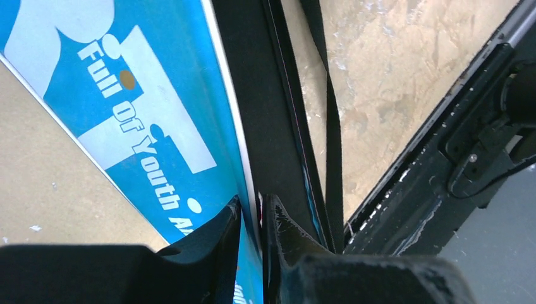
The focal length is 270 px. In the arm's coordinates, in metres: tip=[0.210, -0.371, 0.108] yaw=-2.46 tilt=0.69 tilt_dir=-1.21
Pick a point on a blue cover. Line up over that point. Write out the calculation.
Blue cover: at (114, 59)
Spot straight below the gripper: (235, 163)
Error right in the picture ≈ -0.078 m
Error up in the picture ≈ 0.079 m
Picture right, in the arm's axes = (cos(yaw), sin(yaw)) = (cos(-2.46), sin(-2.46)) = (-0.777, -0.630)
Picture up, in the arm's axes = (-sin(yaw), cos(yaw)) = (0.630, -0.777)
Move = error right × picture right + error up × picture up = -0.078 × (-0.777, -0.630) + 0.079 × (0.630, -0.777) = (0.110, -0.012) m
Target = tip + move = (0.210, -0.371) + (0.110, -0.012) = (0.320, -0.383) m
Length of the move = √(0.110² + (-0.012)²) = 0.111 m
Lined up before the move (within 0.02 m)? 0.111 ≥ 0.02, so no
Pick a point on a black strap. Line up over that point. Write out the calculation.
Black strap: at (317, 34)
Spot straight below the gripper: (235, 163)
Error right in the picture ≈ 0.072 m
Error up in the picture ≈ 0.111 m
Picture right, in the arm's axes = (cos(yaw), sin(yaw)) = (cos(-2.46), sin(-2.46)) = (-0.777, -0.630)
Picture up, in the arm's axes = (-sin(yaw), cos(yaw)) = (0.630, -0.777)
Move = error right × picture right + error up × picture up = 0.072 × (-0.777, -0.630) + 0.111 × (0.630, -0.777) = (0.014, -0.132) m
Target = tip + move = (0.210, -0.371) + (0.014, -0.132) = (0.224, -0.503) m
Length of the move = √(0.014² + (-0.132)²) = 0.133 m
Lined up before the move (within 0.02 m)? 0.133 ≥ 0.02, so no
